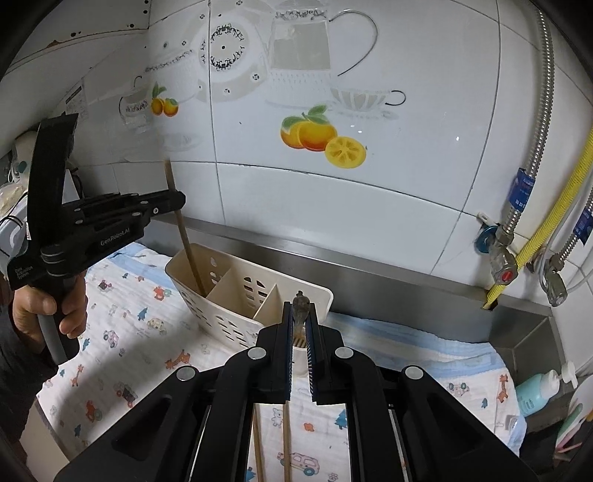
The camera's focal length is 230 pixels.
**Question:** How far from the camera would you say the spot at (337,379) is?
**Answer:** The spot at (337,379) has a depth from the camera of 0.065 m.

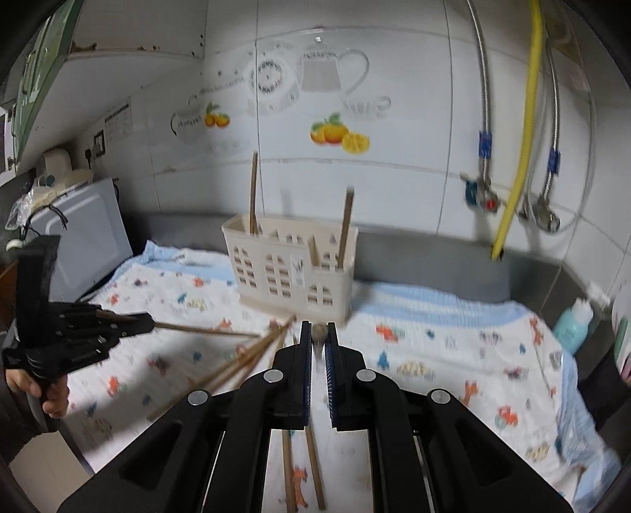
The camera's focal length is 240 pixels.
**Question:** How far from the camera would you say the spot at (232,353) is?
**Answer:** The spot at (232,353) has a depth from the camera of 0.322 m.

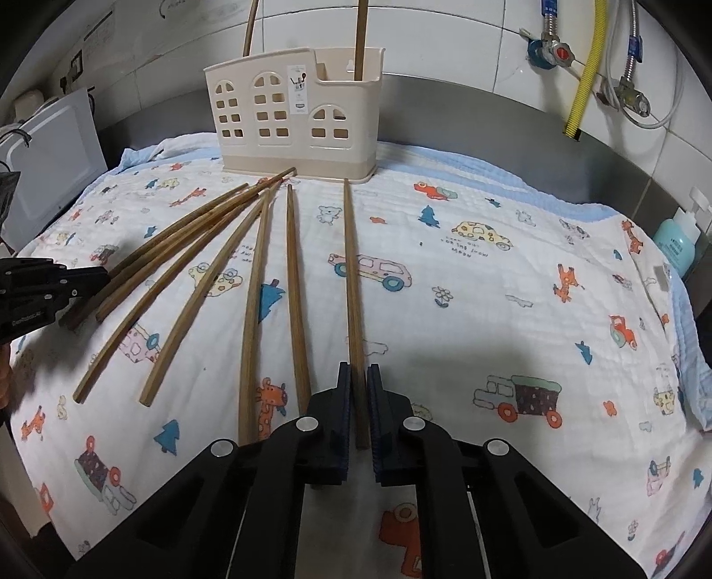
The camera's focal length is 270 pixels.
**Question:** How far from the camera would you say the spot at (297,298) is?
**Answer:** The spot at (297,298) has a depth from the camera of 0.156 m.

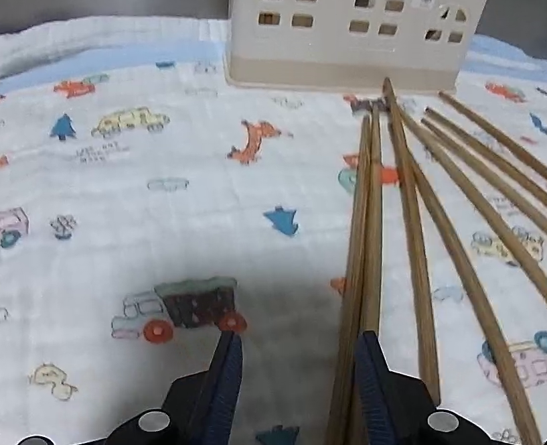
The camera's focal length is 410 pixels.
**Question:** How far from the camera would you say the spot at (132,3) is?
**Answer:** The spot at (132,3) has a depth from the camera of 0.311 m.

